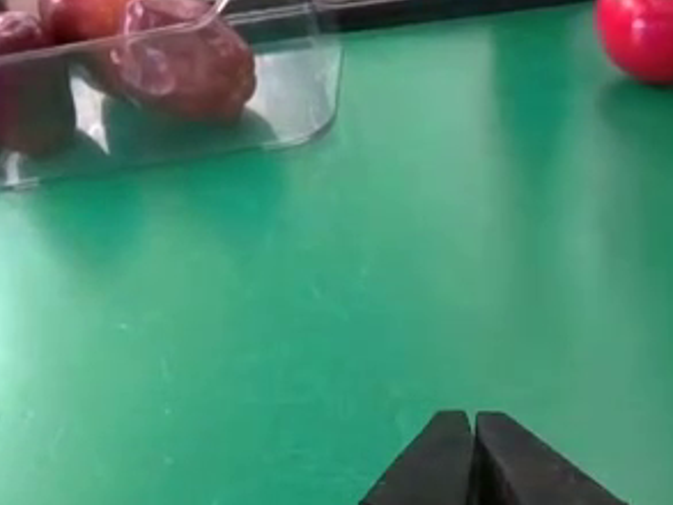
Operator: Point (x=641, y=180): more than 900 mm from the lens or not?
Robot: No
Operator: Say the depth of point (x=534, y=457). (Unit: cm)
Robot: About 8.4 cm from the camera.
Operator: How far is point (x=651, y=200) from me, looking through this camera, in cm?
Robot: Roughly 34.4 cm.
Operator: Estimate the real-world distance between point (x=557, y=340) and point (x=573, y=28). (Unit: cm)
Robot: The distance is about 28.3 cm.
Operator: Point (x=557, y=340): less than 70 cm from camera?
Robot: Yes
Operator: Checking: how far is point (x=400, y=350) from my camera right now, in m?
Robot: 0.309 m.
